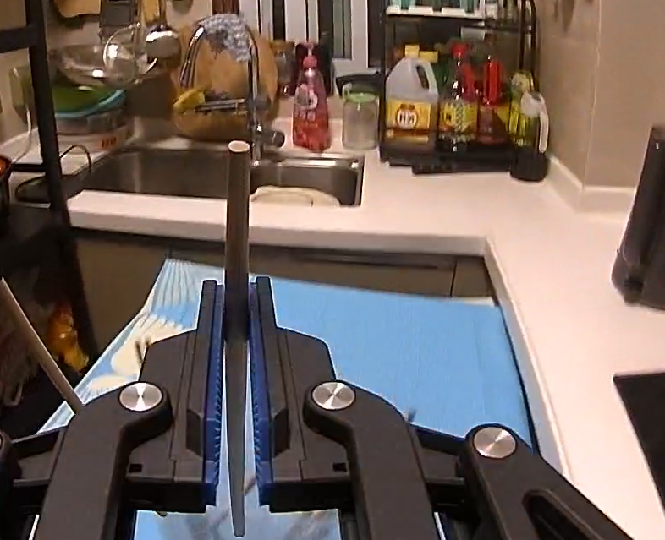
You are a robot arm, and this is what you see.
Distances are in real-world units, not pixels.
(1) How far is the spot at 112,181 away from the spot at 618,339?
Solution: 1.184 meters.
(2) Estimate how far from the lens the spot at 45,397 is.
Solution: 0.964 meters.
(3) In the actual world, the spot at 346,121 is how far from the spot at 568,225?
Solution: 0.684 meters.
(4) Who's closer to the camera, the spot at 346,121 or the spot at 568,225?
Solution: The spot at 568,225.
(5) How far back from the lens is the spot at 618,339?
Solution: 0.623 meters.
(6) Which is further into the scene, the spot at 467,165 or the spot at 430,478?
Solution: The spot at 467,165.
